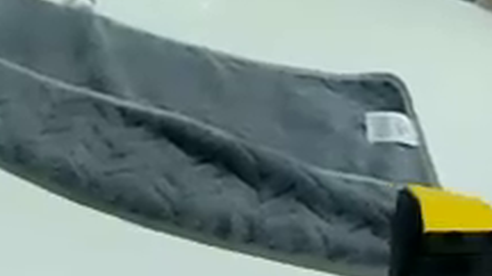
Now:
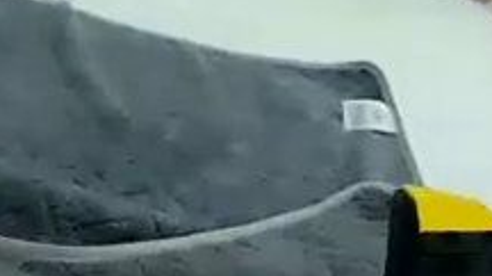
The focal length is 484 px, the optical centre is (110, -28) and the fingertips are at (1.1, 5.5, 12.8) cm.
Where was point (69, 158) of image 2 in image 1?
[89, 162]
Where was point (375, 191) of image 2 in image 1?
[393, 200]
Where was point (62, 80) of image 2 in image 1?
[85, 85]
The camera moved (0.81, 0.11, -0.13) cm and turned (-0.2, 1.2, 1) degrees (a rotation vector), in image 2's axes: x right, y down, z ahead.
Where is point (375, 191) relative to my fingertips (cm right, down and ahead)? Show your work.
Same point in image 1: (393, 200)
Lens distortion: too large to triangulate
Estimated depth ≈ 26.8 cm
Right of the camera ≈ 17.9 cm
Down from the camera ≈ 14.8 cm
Offset = (right, down, depth) − fingertips = (17.9, 14.8, 26.8) − (1.1, 5.5, 12.8) = (16.8, 9.3, 14.0) cm
Between the fingers? no
